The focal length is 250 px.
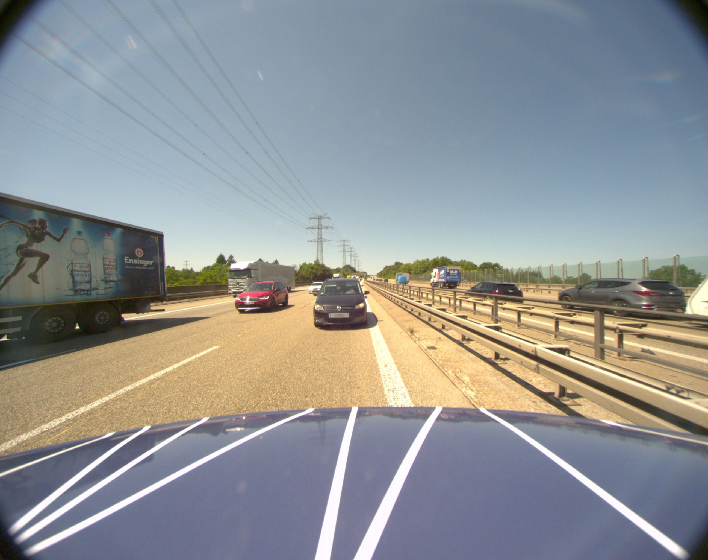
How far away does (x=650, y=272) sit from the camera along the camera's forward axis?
20.5 meters

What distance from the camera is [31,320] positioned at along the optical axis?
6.53 m

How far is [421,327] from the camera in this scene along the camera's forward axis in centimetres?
791

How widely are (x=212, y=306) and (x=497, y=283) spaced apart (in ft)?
140

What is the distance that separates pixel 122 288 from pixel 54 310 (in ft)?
5.95

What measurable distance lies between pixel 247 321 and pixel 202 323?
1975 mm

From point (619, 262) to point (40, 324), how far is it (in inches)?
1443

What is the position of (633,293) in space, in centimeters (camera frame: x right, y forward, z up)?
(1146, 1026, -43)

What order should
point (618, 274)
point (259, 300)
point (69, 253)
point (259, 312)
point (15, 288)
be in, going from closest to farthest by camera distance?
1. point (15, 288)
2. point (69, 253)
3. point (259, 300)
4. point (259, 312)
5. point (618, 274)

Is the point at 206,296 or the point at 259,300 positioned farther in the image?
the point at 206,296

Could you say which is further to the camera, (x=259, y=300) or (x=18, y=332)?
(x=259, y=300)

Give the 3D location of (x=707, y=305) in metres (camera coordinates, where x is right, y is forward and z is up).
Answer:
(11.33, 8.01, -0.73)

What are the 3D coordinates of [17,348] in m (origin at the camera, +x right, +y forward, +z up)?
(-9.83, 7.23, -1.90)

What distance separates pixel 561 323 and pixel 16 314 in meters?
13.6

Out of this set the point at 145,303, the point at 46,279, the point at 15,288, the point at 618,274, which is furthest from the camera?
the point at 618,274

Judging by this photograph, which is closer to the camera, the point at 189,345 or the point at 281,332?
the point at 189,345

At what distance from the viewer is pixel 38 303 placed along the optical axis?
6.69 m

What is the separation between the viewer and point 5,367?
5410mm

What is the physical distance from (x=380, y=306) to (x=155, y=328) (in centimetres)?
1067

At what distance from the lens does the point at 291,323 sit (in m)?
9.89

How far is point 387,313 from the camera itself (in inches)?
463

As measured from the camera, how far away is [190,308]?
17088 mm

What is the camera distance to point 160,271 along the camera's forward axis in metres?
10.9
